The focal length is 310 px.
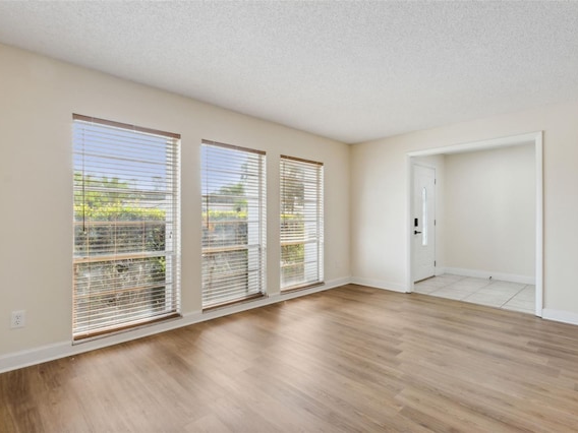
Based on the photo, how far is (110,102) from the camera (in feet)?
10.2

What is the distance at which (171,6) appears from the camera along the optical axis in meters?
2.08

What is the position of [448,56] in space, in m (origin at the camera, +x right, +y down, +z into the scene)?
(1.37, -1.38, 2.62)

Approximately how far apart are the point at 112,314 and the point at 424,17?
3.73 m

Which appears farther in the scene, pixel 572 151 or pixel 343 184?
pixel 343 184

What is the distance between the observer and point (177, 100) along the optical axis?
11.7ft

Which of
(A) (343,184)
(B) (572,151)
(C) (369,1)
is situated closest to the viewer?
(C) (369,1)

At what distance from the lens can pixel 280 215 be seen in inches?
183

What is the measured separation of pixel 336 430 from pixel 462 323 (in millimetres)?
2492

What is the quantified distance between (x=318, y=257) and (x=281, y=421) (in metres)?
3.53

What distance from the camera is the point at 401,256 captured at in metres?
5.15

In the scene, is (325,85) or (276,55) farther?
(325,85)

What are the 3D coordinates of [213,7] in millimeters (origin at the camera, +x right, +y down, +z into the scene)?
(-505, -1399, 2083)

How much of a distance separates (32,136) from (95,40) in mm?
997

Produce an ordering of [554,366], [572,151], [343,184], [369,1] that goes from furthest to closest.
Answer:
[343,184], [572,151], [554,366], [369,1]

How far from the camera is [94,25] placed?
7.56 feet

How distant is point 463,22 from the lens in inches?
85.4

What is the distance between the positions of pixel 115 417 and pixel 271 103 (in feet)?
10.9

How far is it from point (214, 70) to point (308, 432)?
3009 millimetres

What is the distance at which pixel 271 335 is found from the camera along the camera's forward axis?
327 cm

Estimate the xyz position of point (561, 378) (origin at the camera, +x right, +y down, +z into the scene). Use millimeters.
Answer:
(2117, 1262, 2345)

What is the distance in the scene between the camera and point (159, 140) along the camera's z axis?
3451mm
